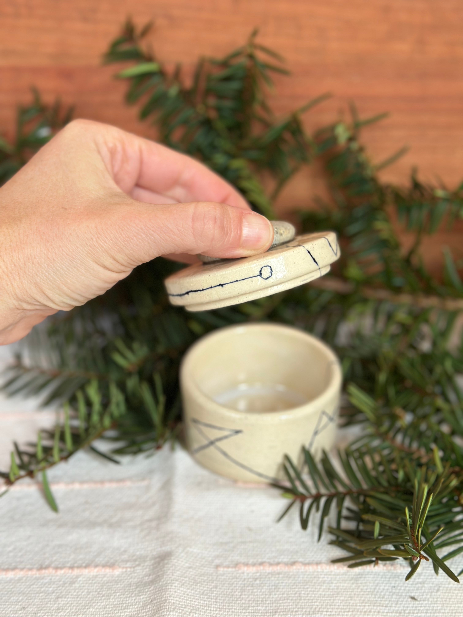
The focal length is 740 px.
> How far away from the viewer does the gray stone seen at [279, 238] sit, in metres?
0.306 m from the camera.
> Before I go further, how long is the jar lid seen at [253, 273], in metres?
Around 0.067 m, longest side.
> distance from the jar lid seen at [253, 273] to the gray stone seen at [279, 238], in metres?
I'd say 0.034 m.
> The gray stone seen at [279, 238] — how long is it, in metres?
That's around 0.041 m.
